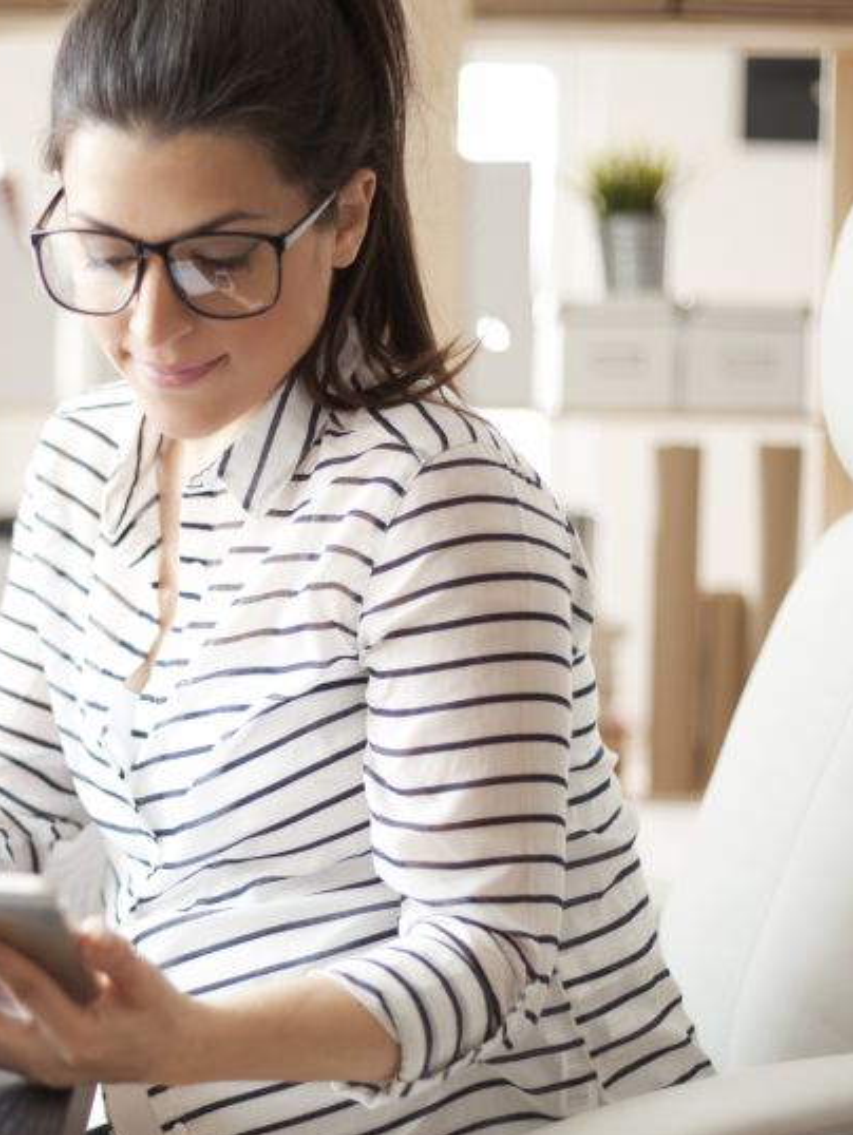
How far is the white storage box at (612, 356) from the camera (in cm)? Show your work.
Edge pixels: (560, 357), (677, 357)
True size ≈ 16.8 cm
Apparent size = 677 - 560 = 117 px
Focal length ≈ 2000 px
Distance from the camera = focal length · true size / apparent size = 2000 · 16.8 / 117 = 287.2 cm
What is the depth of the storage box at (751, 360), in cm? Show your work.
Edge pixels: (678, 360), (808, 360)
True size ≈ 18.8 cm
Apparent size = 808 - 678 = 130 px
Distance from the camera = focal length · true size / apparent size = 2000 · 18.8 / 130 = 289.2 cm
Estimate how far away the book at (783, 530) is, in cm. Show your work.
Edge pixels: (768, 444), (766, 634)
True size ≈ 28.0 cm
Apparent size = √((768 - 766)² + (634 - 444)²) = 190 px
Distance from the camera = focal length · true size / apparent size = 2000 · 28.0 / 190 = 294.7 cm
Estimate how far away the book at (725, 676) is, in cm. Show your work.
Edge pixels: (709, 591), (706, 779)
True size ≈ 28.2 cm
Apparent size = √((709 - 706)² + (779 - 591)²) = 188 px
Distance from the camera = focal length · true size / apparent size = 2000 · 28.2 / 188 = 300.0 cm
